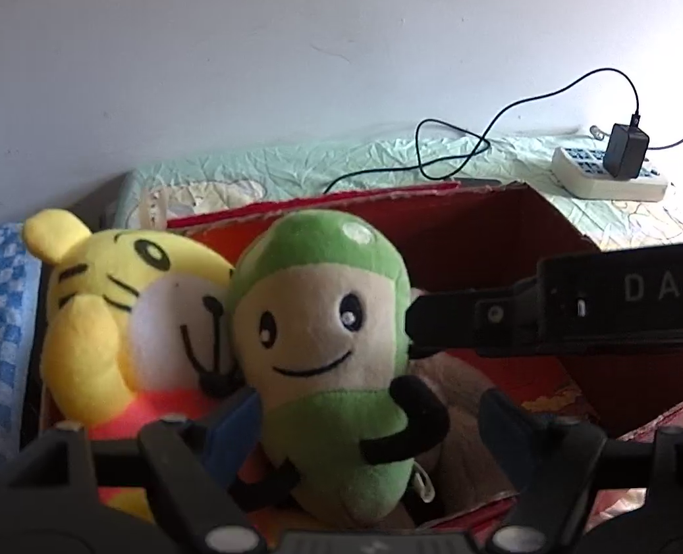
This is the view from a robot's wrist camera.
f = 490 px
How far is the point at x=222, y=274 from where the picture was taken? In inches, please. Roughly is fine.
Roughly 9in from the viewpoint.
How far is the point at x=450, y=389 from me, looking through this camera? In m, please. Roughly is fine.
It's 0.24m away.
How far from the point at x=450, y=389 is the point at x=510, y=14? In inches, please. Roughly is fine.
Somewhere around 22in.
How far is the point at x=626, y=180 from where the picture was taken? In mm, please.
547mm from the camera.
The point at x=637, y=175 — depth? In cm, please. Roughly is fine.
Around 54cm.
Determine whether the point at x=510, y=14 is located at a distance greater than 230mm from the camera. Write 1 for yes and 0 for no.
1
